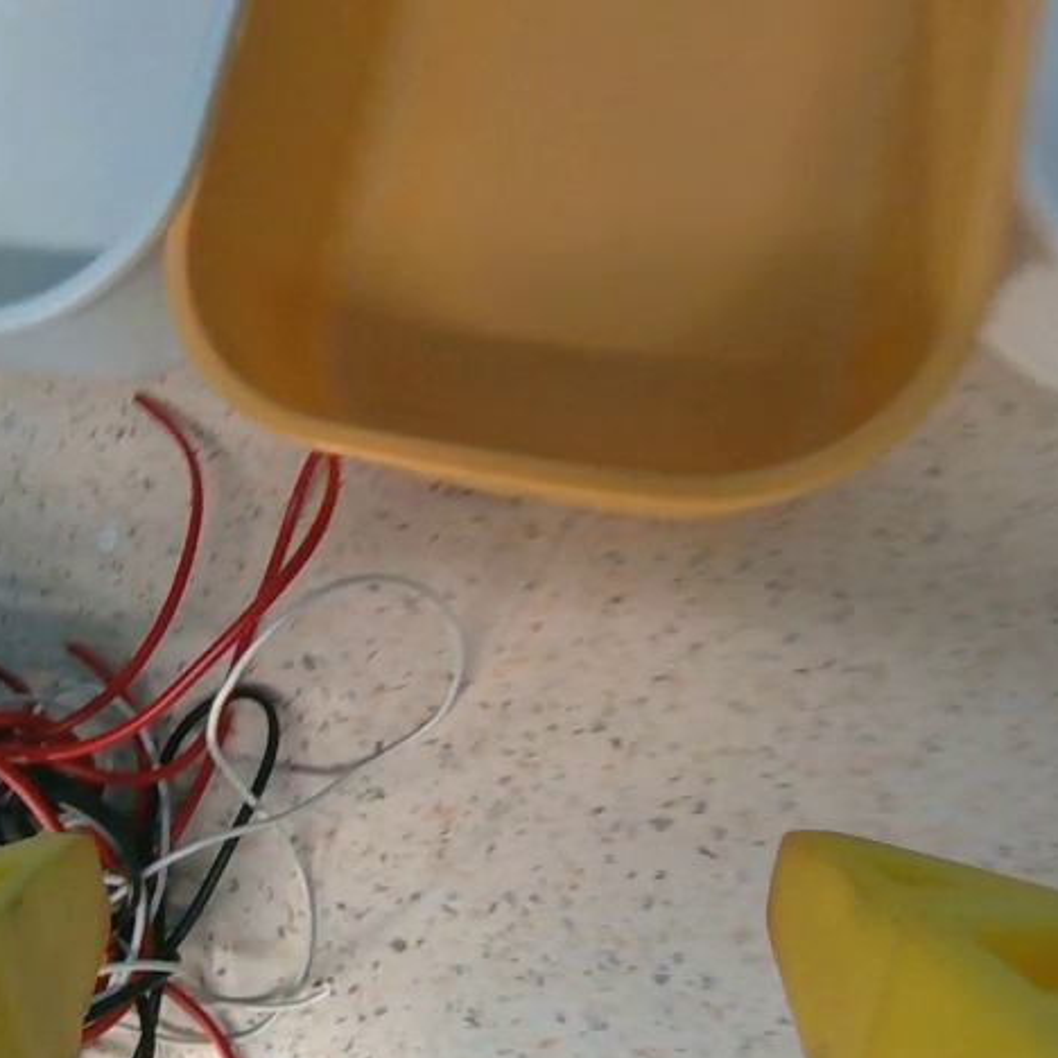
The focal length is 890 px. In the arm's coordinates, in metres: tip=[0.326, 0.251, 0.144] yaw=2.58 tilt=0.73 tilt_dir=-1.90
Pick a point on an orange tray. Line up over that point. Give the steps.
Orange tray: pixel (618, 254)
Going straight down, the gripper lands at: (546, 817)
Error right in the image ~ 0.027 m
Error up in the image ~ 0.143 m
Image right, in the arm's axes = (cos(yaw), sin(yaw)) = (cos(2.58), sin(2.58)) = (-0.846, 0.533)
Image up, in the arm's axes = (-sin(yaw), cos(yaw)) = (-0.533, -0.846)
Move = error right * image right + error up * image up = 0.027 * (-0.846, 0.533) + 0.143 * (-0.533, -0.846) = (-0.099, -0.107) m
Target = tip + move = (0.326, 0.251) + (-0.099, -0.107) = (0.227, 0.144) m
Length of the move = sqrt((-0.099)**2 + (-0.107)**2) = 0.146 m
Already lined up (within 0.02 m)? 0.146 >= 0.02, so no
